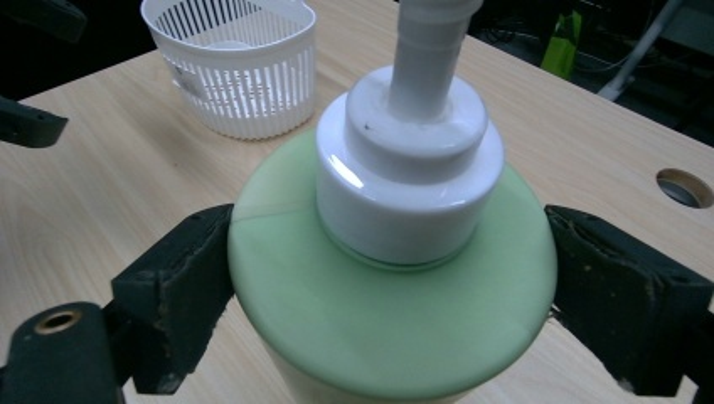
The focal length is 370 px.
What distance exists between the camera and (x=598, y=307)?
0.07 m

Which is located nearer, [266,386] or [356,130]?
[356,130]

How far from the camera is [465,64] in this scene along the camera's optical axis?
46.4cm

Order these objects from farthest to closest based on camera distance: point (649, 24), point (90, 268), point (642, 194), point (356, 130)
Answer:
point (649, 24) > point (642, 194) > point (90, 268) > point (356, 130)

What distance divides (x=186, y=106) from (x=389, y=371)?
40.1cm

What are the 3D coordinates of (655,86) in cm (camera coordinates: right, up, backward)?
(130.1, 49.9, -157.7)

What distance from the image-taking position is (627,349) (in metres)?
0.07

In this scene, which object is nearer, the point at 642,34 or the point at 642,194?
the point at 642,194

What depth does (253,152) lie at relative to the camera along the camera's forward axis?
0.35 meters

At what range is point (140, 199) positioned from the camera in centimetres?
31.5

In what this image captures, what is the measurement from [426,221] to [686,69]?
86.06 inches

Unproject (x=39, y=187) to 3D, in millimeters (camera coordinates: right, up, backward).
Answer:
(-277, 12, -318)

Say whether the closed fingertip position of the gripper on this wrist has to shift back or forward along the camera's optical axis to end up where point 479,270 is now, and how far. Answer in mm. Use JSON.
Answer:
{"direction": "back", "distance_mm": 35}

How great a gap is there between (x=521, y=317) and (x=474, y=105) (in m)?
0.04

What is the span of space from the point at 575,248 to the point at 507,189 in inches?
0.80

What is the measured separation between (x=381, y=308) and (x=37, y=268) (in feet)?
1.04

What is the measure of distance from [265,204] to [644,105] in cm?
189.6

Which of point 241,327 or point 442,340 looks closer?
point 442,340

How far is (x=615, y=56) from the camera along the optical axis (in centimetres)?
168.7

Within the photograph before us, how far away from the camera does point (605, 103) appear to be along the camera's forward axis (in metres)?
0.43

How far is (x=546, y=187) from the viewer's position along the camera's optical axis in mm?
342

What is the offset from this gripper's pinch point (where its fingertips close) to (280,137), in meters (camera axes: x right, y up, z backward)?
(-0.085, 0.071, -0.255)

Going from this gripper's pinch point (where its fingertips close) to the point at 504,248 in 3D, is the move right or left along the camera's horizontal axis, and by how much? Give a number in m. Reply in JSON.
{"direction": "right", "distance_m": 0.024}

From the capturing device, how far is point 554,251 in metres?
0.08

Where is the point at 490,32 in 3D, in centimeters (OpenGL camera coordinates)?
(67.0, 84.1, -181.3)

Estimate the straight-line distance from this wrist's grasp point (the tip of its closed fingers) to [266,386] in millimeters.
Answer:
173

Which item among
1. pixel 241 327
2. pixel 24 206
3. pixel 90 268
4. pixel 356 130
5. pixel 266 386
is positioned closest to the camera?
pixel 356 130
